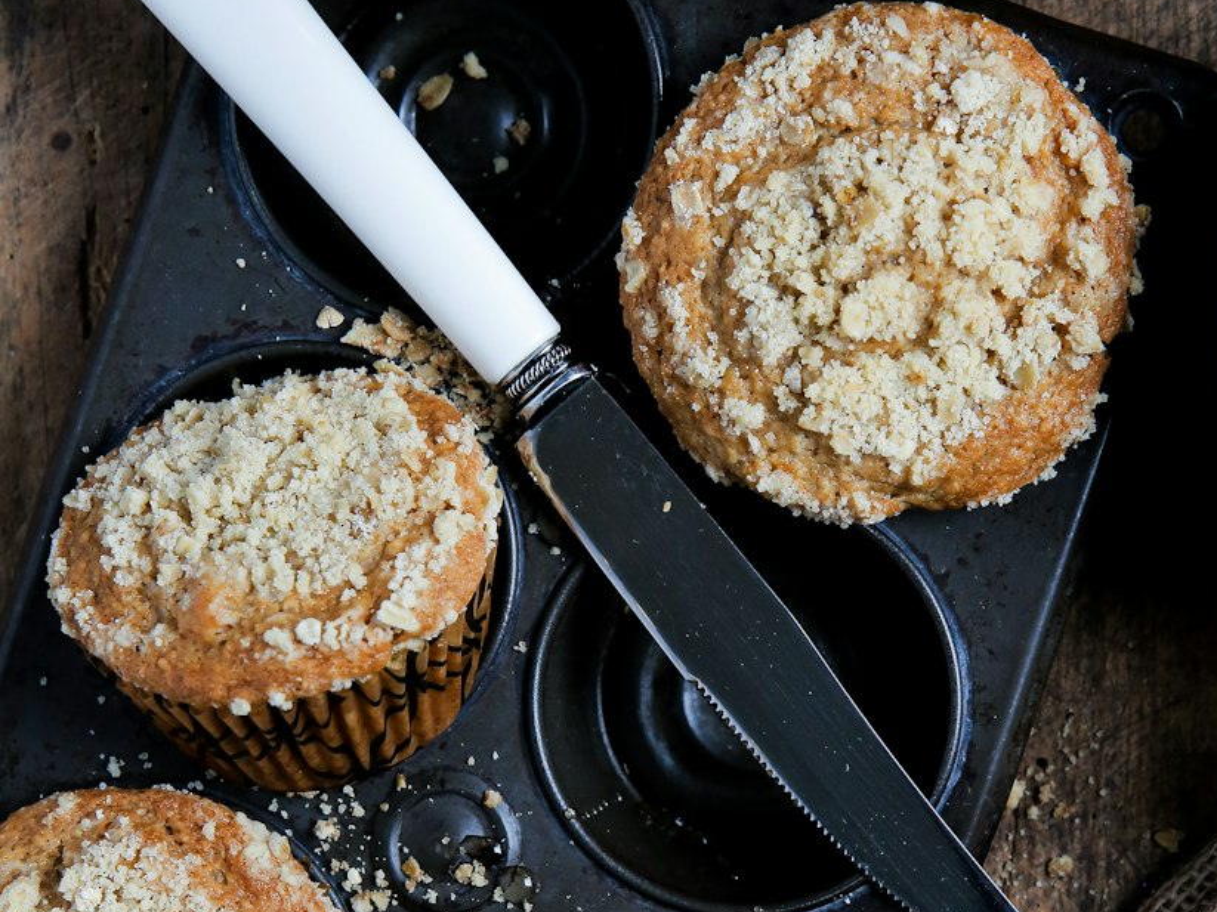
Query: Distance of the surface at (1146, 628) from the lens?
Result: I'd say 0.48m.
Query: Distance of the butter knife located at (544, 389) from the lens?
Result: I'd say 0.45m.
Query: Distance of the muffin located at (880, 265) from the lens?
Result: I'd say 0.43m.
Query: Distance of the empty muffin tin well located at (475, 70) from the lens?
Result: I'd say 0.48m.
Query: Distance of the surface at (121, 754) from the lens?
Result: I'd say 0.46m.
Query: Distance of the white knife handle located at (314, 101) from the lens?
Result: I'd say 0.43m.
